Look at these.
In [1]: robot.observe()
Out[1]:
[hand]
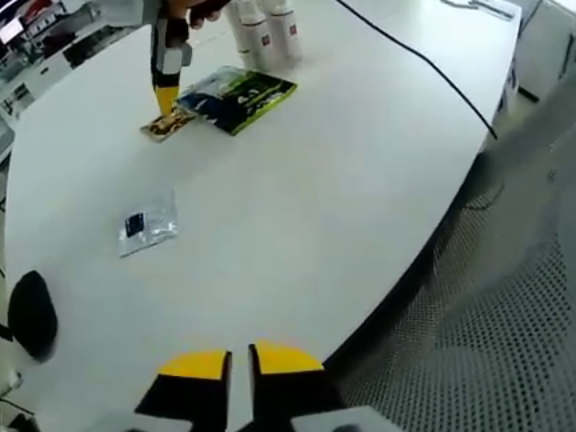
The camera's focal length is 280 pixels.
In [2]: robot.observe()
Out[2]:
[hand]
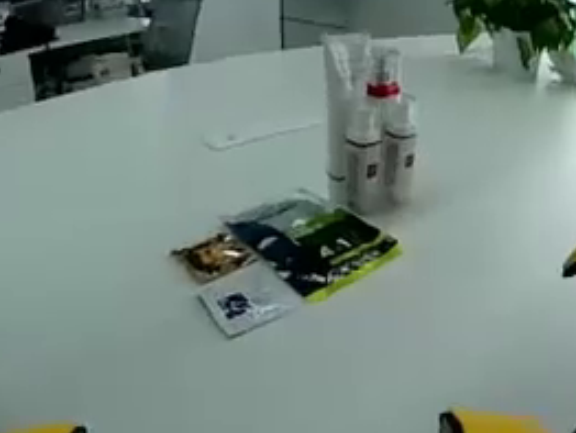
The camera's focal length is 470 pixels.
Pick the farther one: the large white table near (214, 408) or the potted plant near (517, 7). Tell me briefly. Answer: the potted plant
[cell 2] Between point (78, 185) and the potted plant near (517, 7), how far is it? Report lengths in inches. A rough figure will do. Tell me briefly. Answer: Roughly 43 inches.
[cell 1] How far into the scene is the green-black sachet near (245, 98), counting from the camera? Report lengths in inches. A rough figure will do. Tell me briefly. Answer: Maybe 13 inches.
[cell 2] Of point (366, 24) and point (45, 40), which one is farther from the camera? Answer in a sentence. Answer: Point (366, 24) sits farther back.
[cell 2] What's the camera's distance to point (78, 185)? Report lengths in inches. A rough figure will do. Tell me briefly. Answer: Maybe 23 inches.
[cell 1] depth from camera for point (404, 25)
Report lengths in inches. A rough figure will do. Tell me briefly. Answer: Approximately 19 inches.
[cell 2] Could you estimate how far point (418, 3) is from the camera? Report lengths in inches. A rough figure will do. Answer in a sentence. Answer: It's about 111 inches away.
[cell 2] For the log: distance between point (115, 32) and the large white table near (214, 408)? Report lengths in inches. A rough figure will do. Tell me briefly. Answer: Just about 100 inches.
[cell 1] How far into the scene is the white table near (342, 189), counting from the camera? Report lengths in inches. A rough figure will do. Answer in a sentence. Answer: I'd say 10 inches.
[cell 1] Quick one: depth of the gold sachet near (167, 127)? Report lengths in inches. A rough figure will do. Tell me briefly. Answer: Approximately 13 inches.
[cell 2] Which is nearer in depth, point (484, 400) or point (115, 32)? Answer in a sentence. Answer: Point (484, 400) is in front.
